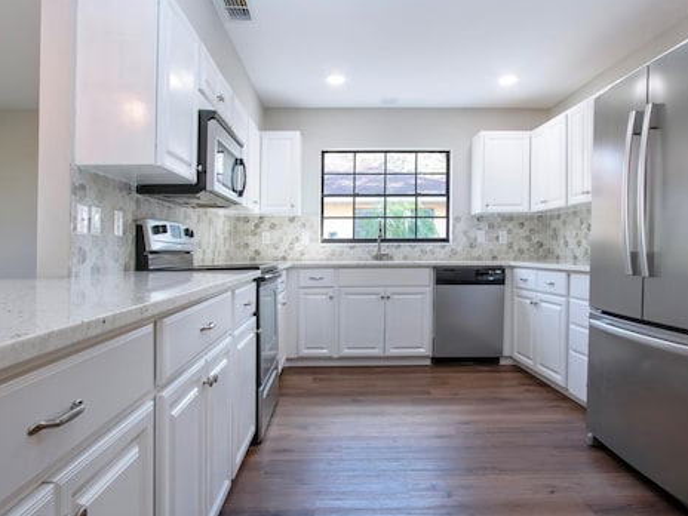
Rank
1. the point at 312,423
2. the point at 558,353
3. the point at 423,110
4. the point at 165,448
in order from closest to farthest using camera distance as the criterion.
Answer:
the point at 165,448
the point at 312,423
the point at 558,353
the point at 423,110

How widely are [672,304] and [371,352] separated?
8.31 feet

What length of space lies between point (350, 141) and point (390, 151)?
44 cm

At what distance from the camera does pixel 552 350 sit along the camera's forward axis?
3010mm

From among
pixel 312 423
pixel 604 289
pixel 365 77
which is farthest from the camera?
pixel 365 77

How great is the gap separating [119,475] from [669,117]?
6.95ft

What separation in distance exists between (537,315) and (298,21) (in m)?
2.81

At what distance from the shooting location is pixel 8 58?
208 centimetres

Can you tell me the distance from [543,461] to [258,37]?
3.25 meters

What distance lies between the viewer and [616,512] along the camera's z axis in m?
1.55

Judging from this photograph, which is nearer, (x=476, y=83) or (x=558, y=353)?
(x=558, y=353)

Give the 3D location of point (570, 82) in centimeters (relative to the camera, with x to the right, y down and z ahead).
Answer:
(207, -160, 365)

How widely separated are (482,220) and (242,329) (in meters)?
3.19

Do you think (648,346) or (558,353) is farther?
(558,353)

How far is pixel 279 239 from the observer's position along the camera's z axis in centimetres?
439

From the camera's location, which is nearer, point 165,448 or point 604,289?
point 165,448

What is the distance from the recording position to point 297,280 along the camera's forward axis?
3.76 metres

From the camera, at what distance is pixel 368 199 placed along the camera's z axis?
14.7 feet

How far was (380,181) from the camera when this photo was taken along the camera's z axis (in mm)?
4463

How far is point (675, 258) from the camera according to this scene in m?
1.51

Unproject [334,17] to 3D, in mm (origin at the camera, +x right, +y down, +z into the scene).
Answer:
(-49, -1585, 2777)

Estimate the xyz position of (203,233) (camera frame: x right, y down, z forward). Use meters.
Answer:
(-1.00, -0.17, 3.11)

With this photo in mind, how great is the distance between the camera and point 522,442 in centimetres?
216
